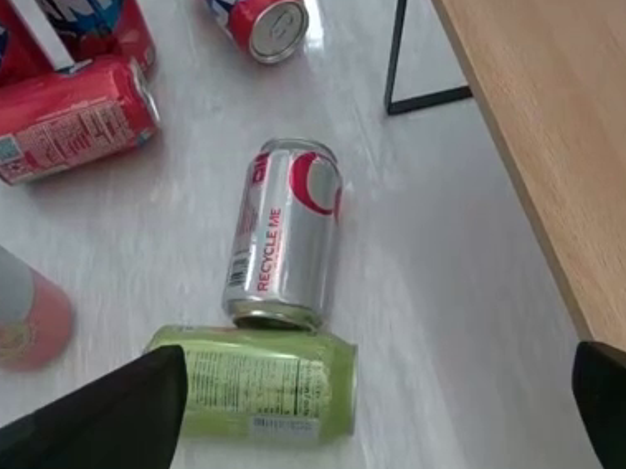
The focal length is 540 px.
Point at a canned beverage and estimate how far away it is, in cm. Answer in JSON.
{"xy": [73, 116], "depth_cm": 35.9}
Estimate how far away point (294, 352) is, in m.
0.295
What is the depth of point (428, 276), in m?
0.377
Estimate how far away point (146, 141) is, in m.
0.420
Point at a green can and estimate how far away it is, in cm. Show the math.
Pixel: (271, 377)
Edge pixels: (247, 437), (253, 331)
Size in the image = √((253 − 247)² + (437 − 331)²) = 106 px
Physical size ≈ 5.8 cm
Distance = focal length × physical size / size in the image = 540 × 5.8 / 106 = 29.5 cm
